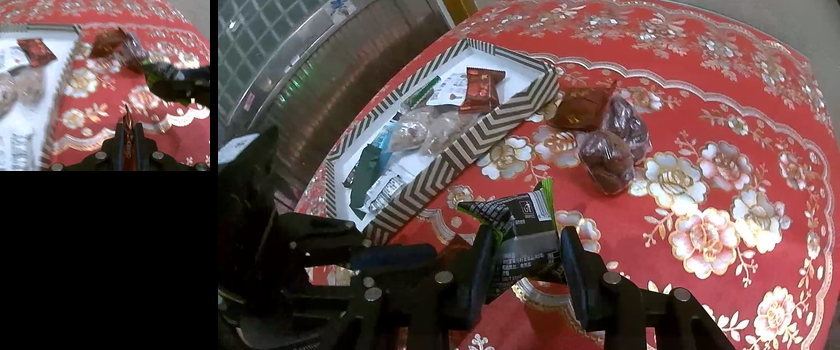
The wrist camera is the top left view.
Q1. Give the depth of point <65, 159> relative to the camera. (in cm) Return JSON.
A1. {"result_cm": 14.9}

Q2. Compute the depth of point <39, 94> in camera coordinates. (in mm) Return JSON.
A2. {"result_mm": 172}

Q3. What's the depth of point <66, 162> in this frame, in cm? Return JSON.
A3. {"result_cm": 14.7}

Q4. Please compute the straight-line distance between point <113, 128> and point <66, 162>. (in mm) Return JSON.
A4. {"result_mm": 76}

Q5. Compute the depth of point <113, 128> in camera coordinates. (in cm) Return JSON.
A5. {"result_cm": 18.0}

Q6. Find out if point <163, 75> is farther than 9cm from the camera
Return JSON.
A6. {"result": true}

